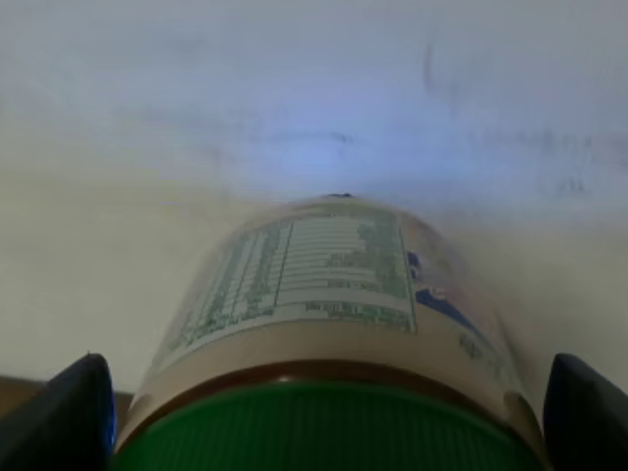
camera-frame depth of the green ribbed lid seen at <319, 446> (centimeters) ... 6.5
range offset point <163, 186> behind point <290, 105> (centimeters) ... 2.6
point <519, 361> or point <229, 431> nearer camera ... point <229, 431>
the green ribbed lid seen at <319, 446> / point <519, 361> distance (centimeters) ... 16.6
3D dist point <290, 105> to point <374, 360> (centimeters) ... 10.5
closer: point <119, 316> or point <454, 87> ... point <454, 87>
